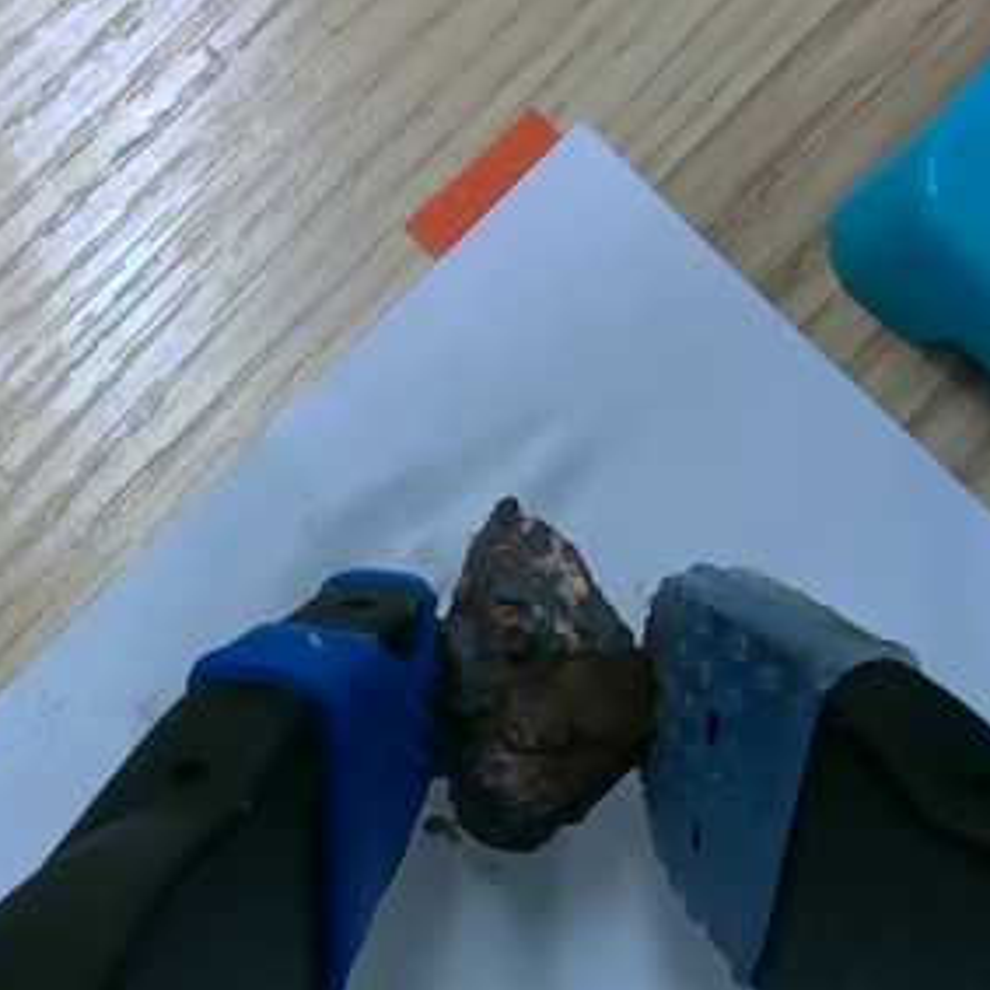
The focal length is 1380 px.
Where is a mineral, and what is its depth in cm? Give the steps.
Position in the image: (533, 669)
Endpoints: (447, 673), (656, 683)
Span in the image = √((656 - 447)² + (683 - 673)²) = 209 px
Physical span ≈ 2.0 cm
Depth = focal length × physical span / span in the image = 1380 × 2.0 / 209 = 13.2 cm
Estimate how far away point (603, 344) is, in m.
0.138
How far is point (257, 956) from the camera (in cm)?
10.3
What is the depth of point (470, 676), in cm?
13.2
